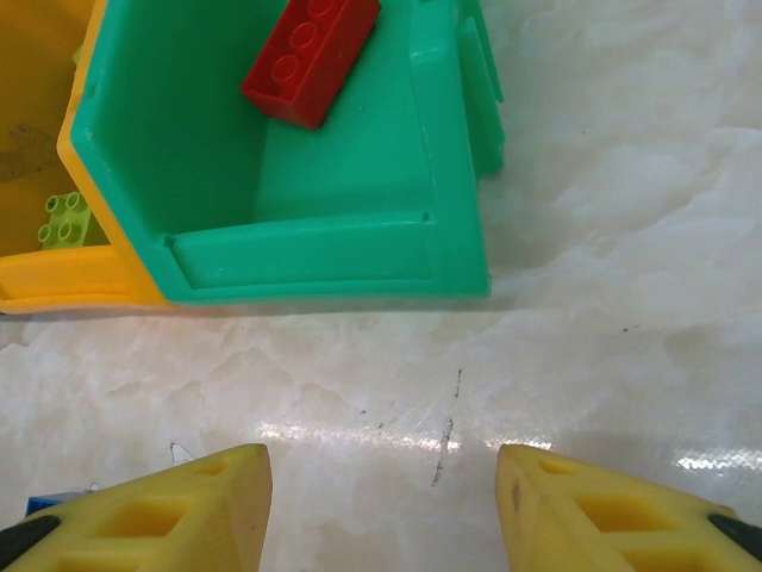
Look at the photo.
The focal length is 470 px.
Which direction, right or left, do you sweep the lime green brick at pixel (73, 227) to get it farther from the gripper, as the camera sees it?
A. right
B. left
B.
After the wrist spins the camera 180 degrees about its viewing axis, where does the orange-yellow bin at pixel (41, 30) appear, right or left?
A. left
B. right
B.
